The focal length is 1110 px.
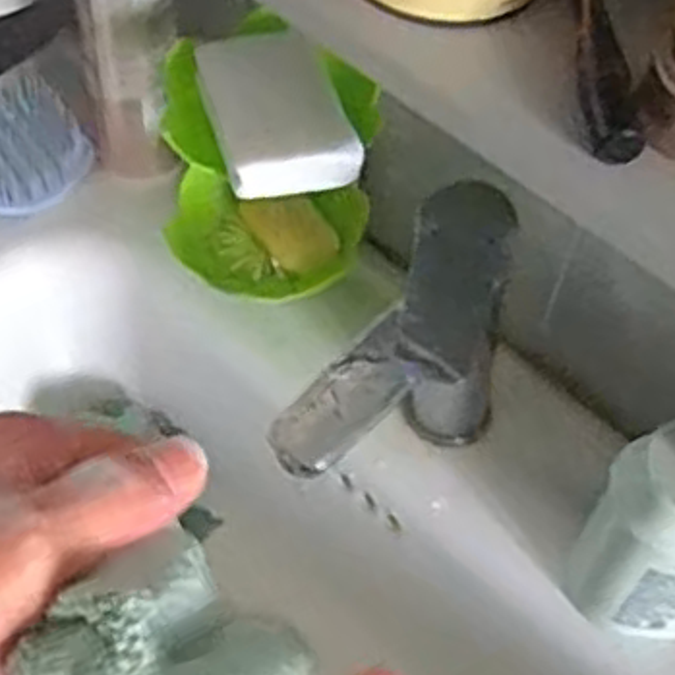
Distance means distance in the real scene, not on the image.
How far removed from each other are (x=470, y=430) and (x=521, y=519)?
0.060 metres

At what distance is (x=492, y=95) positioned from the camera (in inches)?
16.65

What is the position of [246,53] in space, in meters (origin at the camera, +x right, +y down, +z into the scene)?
(-0.046, -0.140, 0.577)

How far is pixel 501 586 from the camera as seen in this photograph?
0.612 m

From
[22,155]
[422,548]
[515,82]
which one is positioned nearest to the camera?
[515,82]

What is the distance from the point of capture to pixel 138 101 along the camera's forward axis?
2.198 feet

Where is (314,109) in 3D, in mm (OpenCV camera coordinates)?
(-12, -107, 550)

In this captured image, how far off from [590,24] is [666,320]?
0.746 ft

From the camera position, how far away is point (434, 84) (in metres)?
0.429

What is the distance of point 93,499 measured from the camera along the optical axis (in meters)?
0.300

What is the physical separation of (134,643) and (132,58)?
0.446m

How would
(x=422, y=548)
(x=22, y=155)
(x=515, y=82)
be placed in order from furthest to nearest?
(x=22, y=155) → (x=422, y=548) → (x=515, y=82)

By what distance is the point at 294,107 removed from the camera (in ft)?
1.800

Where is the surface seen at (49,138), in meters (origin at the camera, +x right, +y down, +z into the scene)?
(-0.187, -0.127, 0.730)

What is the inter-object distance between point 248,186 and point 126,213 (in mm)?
228

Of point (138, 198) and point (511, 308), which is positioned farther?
point (138, 198)

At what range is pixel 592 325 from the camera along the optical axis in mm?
622

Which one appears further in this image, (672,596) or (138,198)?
(138,198)

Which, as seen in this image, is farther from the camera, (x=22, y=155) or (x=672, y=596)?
(x=22, y=155)

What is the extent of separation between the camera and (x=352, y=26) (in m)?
0.446

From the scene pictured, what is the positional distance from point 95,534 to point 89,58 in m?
0.421

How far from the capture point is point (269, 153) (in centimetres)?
52.3

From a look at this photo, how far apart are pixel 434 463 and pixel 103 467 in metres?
0.344
